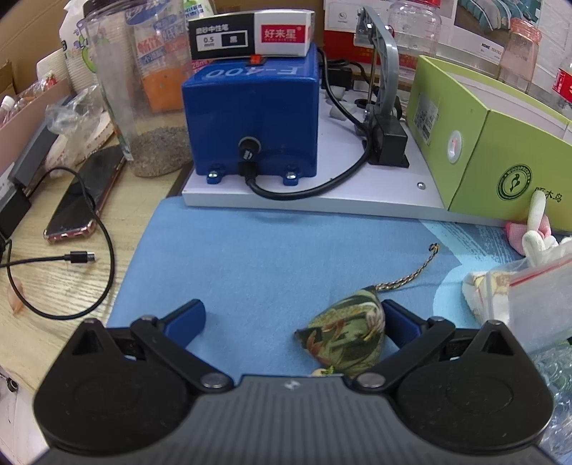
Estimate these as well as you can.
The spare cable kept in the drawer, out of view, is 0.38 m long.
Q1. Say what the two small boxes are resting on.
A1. The two small boxes are on top of a blue box-shaped device.

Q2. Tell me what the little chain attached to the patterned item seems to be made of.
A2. The little chain seems to be made of metal.

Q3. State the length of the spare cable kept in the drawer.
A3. 0.38 m

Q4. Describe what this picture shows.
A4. A black gripper reaches over a blue surface towards a small patterned item with a chain, with boxes, jars, cables and plastic packets around it.

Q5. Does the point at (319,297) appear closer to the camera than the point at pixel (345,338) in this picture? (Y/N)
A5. N

